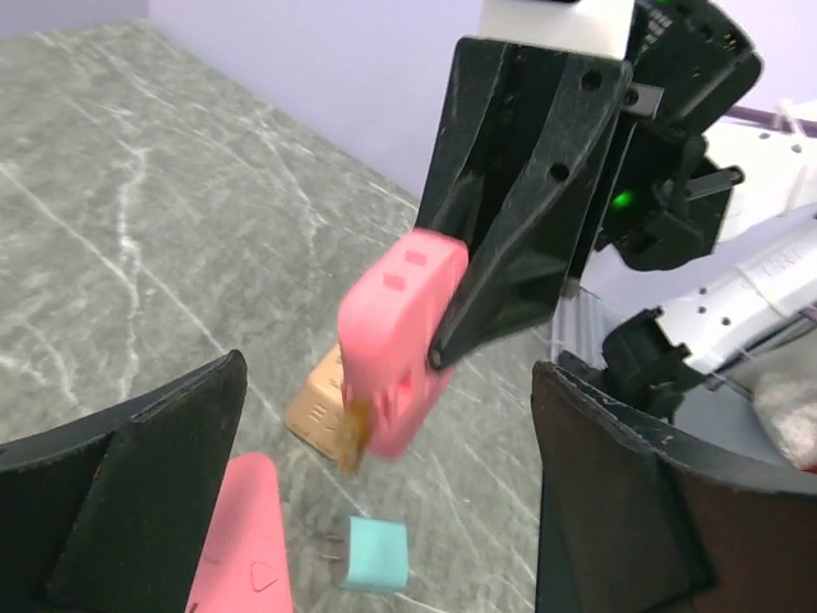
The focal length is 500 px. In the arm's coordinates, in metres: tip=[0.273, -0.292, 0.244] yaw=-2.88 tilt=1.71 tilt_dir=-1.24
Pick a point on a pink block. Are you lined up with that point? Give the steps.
Pink block: pixel (389, 313)
Where the gripper would land if lowered vertically: (386, 369)
Offset right in the image ≈ -0.009 m
Offset up in the image ≈ -0.003 m
Image right, in the arm's axes = (cos(yaw), sin(yaw)) = (cos(-2.88), sin(-2.88)) = (-0.966, -0.259)
Image up, in the arm's axes = (-sin(yaw), cos(yaw)) = (0.259, -0.966)
Move = offset right × image right + offset up × image up = -0.009 × (-0.966, -0.259) + (-0.003) × (0.259, -0.966) = (0.008, 0.005) m
New position = tip + move = (0.273, -0.292) + (0.008, 0.005) = (0.281, -0.287) m
Length of the move = √(0.008² + 0.005²) = 0.009 m
Lined up (within 0.02 m)? 0.009 < 0.02, so yes
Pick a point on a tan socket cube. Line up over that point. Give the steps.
Tan socket cube: pixel (315, 409)
Where the gripper would land if lowered vertically: (386, 369)
Offset right in the image ≈ 0.024 m (measured in the arm's xy plane; from this camera angle, the point appears left of the landing spot)
Offset up in the image ≈ 0.120 m (measured in the arm's xy plane; from this camera angle, the point appears below the landing spot)
Image right, in the arm's axes = (cos(yaw), sin(yaw)) = (cos(-2.88), sin(-2.88)) = (-0.966, -0.259)
Image up, in the arm's axes = (-sin(yaw), cos(yaw)) = (0.259, -0.966)
Move = offset right × image right + offset up × image up = 0.024 × (-0.966, -0.259) + 0.120 × (0.259, -0.966) = (0.008, -0.122) m
New position = tip + move = (0.273, -0.292) + (0.008, -0.122) = (0.281, -0.414) m
Length of the move = √(0.008² + (-0.122)²) = 0.122 m
Lined up before moving (within 0.02 m)? 0.122 ≥ 0.02, so no
